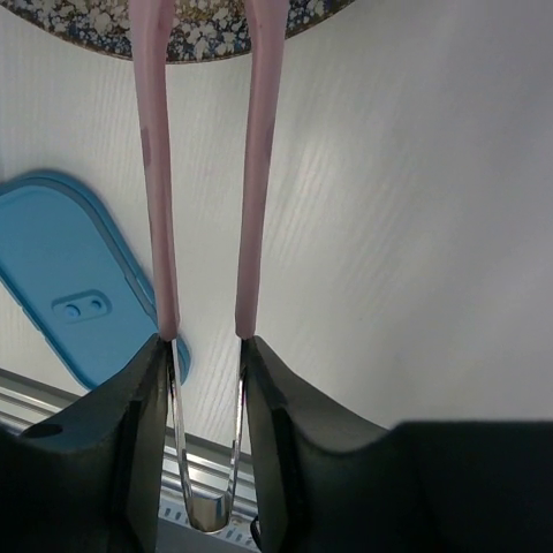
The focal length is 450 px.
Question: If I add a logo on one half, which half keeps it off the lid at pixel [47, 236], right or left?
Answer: right

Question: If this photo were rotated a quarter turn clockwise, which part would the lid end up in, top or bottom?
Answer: top

